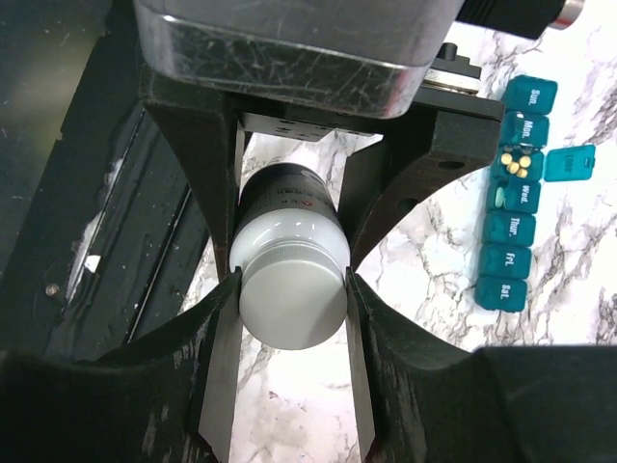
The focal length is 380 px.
depth order the teal pill organizer seen at (x=496, y=293) vs the white bottle seen at (x=290, y=248) - farther ... teal pill organizer
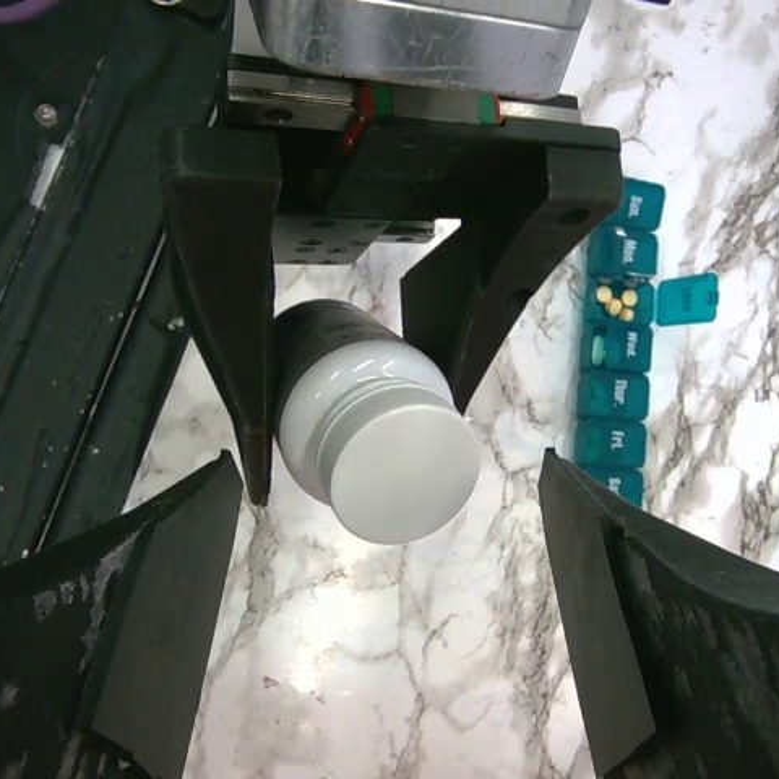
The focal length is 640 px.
depth order the teal pill organizer seen at (x=609, y=393) vs the white bottle seen at (x=378, y=445) - farther ... teal pill organizer
